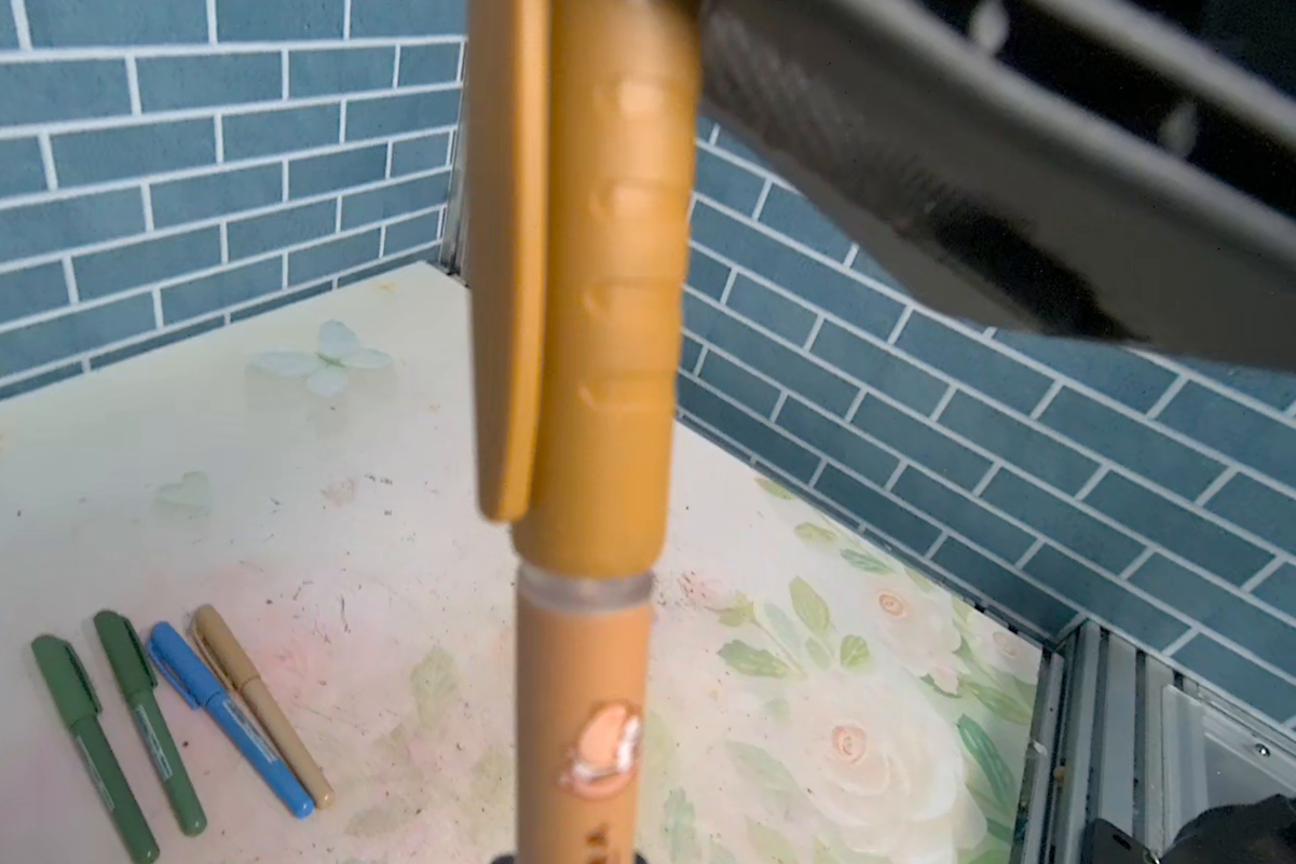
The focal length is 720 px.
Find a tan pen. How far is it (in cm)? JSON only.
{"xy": [226, 654], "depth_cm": 41.5}
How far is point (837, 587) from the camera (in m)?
0.594
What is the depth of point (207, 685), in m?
0.399
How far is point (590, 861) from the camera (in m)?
0.064
